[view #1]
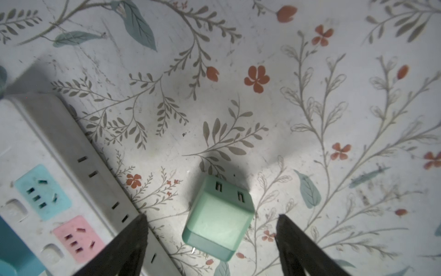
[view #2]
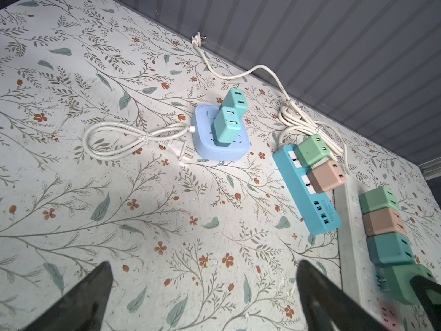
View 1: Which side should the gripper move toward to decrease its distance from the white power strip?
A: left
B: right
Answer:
A
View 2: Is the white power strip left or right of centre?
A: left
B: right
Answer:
B
